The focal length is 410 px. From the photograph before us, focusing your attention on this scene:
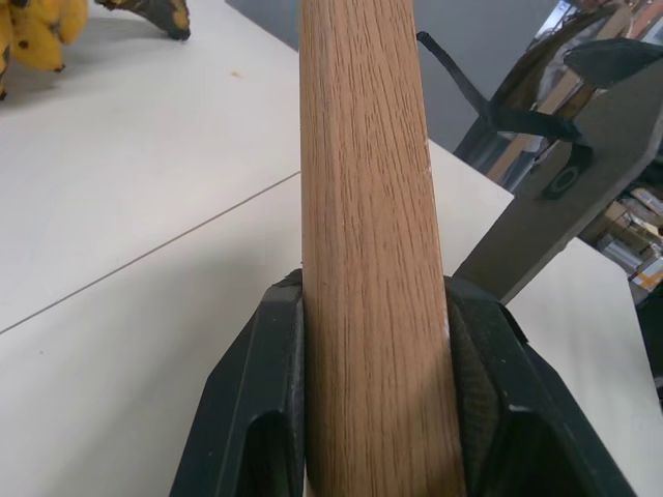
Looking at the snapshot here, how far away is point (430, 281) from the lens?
0.080 metres

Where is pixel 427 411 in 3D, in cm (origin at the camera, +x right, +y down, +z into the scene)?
(1.6, 2.7, 6.9)

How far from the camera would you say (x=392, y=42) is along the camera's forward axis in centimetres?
10.3

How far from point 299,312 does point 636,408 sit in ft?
1.280

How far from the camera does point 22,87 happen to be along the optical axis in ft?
0.971

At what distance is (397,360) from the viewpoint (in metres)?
0.072

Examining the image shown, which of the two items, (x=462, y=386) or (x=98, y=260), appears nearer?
(x=462, y=386)

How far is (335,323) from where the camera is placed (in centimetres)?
7.4

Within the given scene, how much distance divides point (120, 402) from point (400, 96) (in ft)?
0.545

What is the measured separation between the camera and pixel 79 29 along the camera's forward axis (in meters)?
0.301

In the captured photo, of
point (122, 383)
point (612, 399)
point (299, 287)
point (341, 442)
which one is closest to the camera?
point (341, 442)

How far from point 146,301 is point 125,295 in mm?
11

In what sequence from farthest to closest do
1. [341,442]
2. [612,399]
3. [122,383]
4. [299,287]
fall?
[612,399], [122,383], [299,287], [341,442]

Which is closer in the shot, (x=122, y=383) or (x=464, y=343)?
(x=464, y=343)

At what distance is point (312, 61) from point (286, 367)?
0.077m

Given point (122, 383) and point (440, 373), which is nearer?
point (440, 373)

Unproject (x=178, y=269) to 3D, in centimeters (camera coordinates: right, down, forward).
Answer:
(-9.0, 1.2, 23.9)

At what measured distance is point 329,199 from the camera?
85 mm

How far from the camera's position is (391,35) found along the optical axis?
0.343ft

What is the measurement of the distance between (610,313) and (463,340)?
47.6 centimetres

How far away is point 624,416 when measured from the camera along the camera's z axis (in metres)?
0.327

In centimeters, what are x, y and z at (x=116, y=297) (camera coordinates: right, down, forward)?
(-11.1, 2.5, 20.8)
